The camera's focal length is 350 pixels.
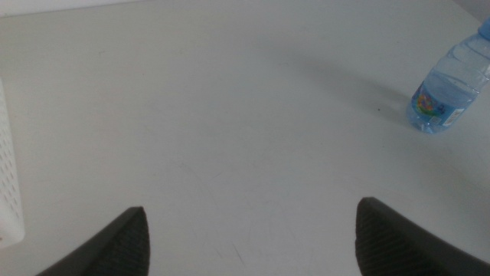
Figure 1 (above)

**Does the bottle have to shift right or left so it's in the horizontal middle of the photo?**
Left.

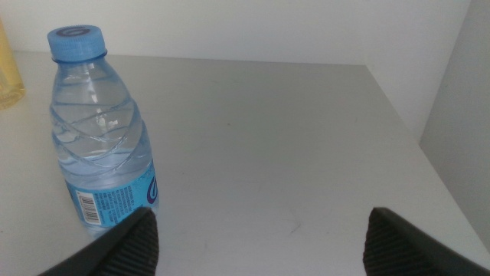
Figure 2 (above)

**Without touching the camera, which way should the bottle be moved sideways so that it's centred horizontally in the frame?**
Right.

